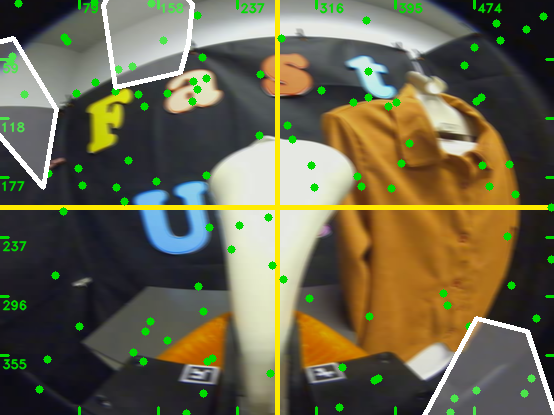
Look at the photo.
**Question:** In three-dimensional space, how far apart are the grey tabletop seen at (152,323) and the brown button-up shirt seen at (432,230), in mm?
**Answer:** Around 586 mm

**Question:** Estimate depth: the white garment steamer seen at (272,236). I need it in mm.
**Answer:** Around 120 mm

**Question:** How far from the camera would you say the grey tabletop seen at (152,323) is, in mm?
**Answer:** Around 363 mm

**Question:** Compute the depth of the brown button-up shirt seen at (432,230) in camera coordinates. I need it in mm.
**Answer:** Around 274 mm

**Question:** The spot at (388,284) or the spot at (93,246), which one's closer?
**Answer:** The spot at (388,284)

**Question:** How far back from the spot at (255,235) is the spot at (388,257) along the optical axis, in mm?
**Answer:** Around 160 mm

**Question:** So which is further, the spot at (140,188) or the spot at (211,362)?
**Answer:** The spot at (140,188)

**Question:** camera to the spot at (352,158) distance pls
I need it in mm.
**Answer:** Around 284 mm

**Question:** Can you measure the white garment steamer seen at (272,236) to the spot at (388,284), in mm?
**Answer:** Around 261 mm

